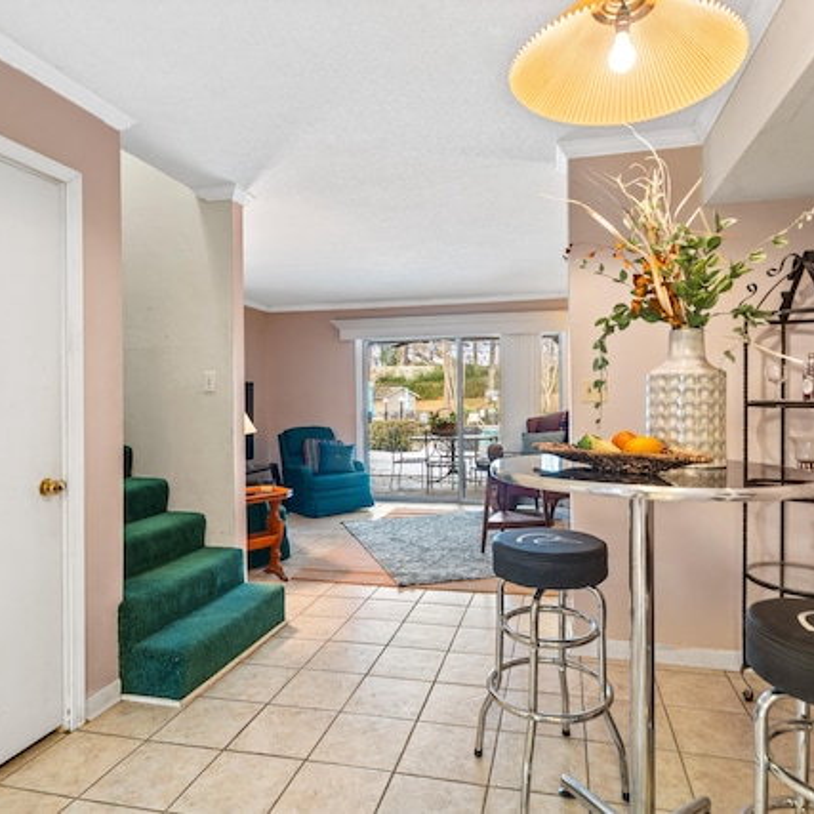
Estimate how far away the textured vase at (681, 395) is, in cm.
154.9
